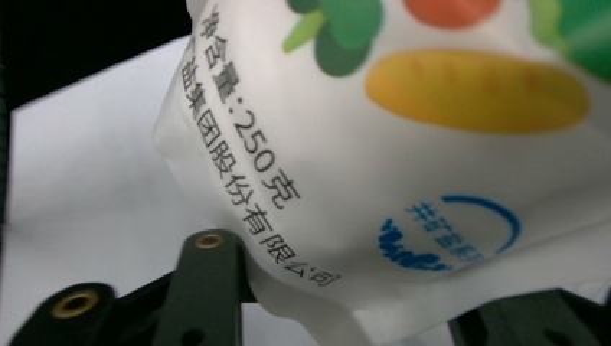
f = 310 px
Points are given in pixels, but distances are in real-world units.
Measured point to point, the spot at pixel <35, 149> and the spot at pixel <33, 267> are 13.6 centimetres apart.
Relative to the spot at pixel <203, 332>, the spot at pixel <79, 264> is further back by 11.6 centimetres.
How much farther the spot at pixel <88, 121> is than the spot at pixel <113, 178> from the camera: 6.0 centimetres.
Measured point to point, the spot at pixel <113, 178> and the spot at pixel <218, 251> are 18.1 centimetres apart.
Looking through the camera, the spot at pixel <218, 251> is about 7.4 centimetres away.
